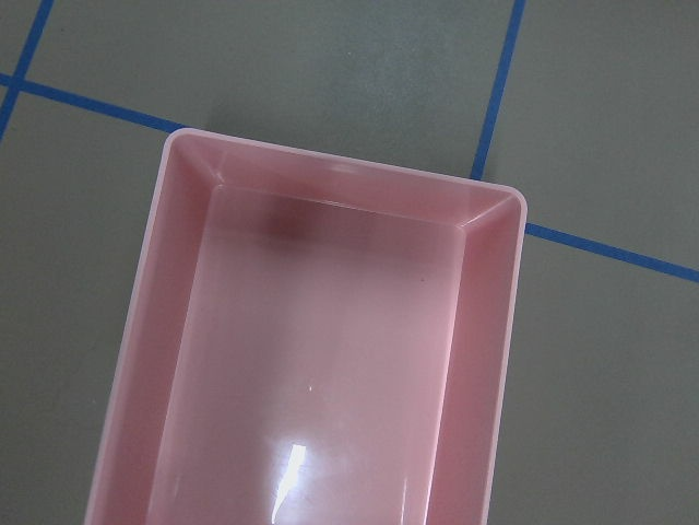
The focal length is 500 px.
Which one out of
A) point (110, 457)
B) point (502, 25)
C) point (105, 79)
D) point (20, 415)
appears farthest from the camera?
point (502, 25)

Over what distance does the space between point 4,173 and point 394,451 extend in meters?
0.399

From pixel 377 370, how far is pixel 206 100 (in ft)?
0.899

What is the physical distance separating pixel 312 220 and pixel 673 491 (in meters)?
0.386

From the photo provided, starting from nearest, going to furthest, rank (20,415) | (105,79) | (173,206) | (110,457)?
(110,457) < (173,206) < (20,415) < (105,79)

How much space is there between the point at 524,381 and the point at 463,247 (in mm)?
125

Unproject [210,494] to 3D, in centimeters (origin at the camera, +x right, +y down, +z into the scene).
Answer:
(-11.2, 18.7, 40.3)

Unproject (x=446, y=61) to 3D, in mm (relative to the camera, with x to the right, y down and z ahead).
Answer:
(86, -180, 457)

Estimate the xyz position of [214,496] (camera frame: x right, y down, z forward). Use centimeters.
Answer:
(-10.9, 18.8, 40.3)

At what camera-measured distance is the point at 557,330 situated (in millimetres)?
438

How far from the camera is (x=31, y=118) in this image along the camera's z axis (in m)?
0.428

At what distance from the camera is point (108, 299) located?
0.416 meters

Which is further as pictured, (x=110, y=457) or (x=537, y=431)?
(x=537, y=431)

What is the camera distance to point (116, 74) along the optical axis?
1.431ft

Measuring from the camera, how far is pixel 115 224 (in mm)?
423

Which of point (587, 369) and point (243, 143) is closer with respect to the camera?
point (243, 143)

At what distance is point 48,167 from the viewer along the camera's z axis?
42.4 cm

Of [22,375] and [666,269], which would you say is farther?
[666,269]

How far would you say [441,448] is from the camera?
40.9 centimetres

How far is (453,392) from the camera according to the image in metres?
0.407

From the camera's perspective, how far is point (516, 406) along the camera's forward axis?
0.429 metres

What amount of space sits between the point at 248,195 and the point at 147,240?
121 millimetres

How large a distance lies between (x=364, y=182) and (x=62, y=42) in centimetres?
29.8
